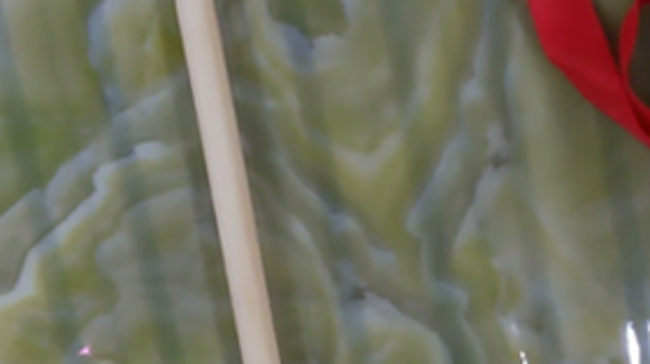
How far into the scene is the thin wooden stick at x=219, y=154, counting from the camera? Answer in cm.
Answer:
43.2 cm
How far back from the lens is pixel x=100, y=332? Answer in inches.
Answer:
18.1 in
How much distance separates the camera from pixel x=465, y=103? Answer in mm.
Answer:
431 mm
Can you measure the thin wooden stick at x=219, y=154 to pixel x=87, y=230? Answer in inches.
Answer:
2.7 in
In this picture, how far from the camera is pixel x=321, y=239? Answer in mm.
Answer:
445 mm
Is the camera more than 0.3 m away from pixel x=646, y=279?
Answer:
Yes
